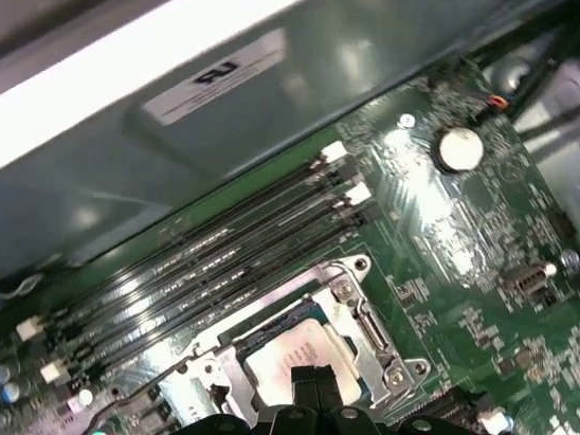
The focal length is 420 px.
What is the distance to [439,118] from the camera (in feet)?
0.646

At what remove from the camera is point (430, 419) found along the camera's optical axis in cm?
10.7

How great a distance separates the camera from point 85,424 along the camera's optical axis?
0.189m

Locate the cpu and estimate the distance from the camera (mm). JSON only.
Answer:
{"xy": [293, 348], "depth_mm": 184}

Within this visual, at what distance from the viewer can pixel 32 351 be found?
173mm

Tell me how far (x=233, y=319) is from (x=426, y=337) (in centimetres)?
8.9

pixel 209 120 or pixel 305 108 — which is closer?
pixel 209 120

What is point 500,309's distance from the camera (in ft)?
0.642

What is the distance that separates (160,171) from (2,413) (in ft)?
0.495

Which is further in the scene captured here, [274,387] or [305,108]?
[274,387]

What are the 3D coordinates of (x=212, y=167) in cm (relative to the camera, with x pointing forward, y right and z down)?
(15.9, -2.9, -1.9)

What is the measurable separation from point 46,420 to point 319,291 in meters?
0.137

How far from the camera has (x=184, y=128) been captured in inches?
3.96

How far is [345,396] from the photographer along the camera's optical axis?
0.601 ft

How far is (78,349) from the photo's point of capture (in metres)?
0.183

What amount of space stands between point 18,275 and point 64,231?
0.047 meters

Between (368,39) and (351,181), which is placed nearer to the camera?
(368,39)

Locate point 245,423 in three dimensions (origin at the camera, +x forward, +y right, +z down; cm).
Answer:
(10.6, -1.1, 5.2)
